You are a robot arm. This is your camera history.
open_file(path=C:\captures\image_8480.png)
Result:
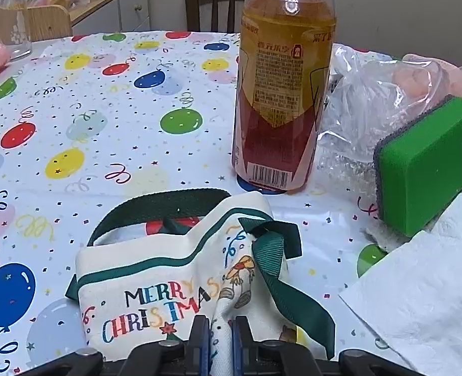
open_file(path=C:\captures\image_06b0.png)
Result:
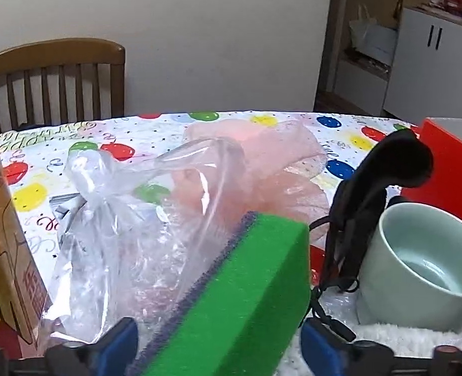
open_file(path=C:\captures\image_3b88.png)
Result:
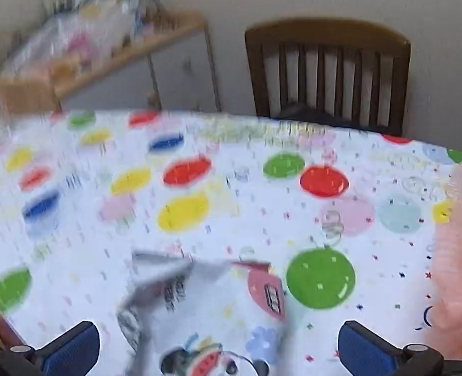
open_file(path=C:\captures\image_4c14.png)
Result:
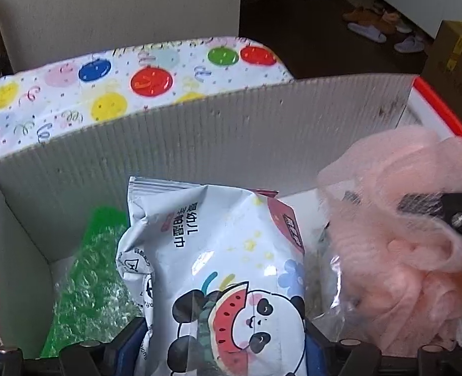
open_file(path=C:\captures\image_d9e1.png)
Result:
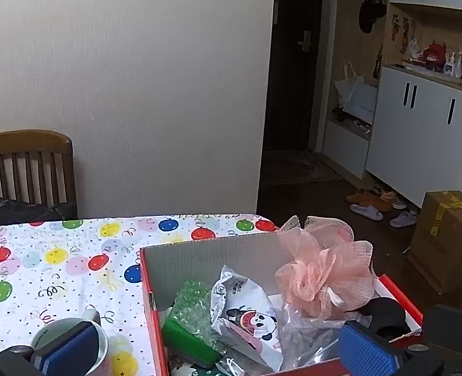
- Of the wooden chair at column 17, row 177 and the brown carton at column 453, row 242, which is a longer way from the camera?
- The brown carton.
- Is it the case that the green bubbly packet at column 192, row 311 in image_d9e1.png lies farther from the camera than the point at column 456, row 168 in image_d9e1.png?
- No.
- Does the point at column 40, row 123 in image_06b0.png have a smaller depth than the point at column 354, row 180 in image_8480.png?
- No.
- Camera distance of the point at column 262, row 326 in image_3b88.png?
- Roughly 0.16 m.
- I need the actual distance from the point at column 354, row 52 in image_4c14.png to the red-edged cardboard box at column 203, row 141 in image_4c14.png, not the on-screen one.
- Roughly 1.89 m.
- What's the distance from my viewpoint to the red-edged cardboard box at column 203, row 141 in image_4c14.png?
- Roughly 0.22 m.
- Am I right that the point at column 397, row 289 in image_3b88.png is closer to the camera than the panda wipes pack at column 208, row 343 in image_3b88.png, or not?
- No.
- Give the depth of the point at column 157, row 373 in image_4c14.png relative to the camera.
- Roughly 0.12 m.
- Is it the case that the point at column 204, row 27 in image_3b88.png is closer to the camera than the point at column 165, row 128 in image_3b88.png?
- No.
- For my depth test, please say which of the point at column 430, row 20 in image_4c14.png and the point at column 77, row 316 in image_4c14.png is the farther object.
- The point at column 430, row 20 in image_4c14.png.
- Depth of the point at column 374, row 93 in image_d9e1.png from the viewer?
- Roughly 2.66 m.
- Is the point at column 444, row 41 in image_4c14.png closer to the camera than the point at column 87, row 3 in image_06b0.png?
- No.
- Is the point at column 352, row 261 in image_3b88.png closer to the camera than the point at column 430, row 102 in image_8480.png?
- Yes.
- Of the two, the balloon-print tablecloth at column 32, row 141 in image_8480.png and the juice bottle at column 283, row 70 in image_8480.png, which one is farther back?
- The balloon-print tablecloth.
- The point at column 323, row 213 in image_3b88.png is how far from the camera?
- Roughly 0.27 m.
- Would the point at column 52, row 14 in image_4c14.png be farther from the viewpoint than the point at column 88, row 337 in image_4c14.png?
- Yes.
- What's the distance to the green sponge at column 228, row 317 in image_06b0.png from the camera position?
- Roughly 0.13 m.
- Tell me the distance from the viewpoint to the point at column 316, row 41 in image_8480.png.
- Roughly 0.23 m.
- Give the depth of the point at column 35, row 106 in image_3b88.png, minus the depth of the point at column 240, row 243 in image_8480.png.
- 0.42 m.
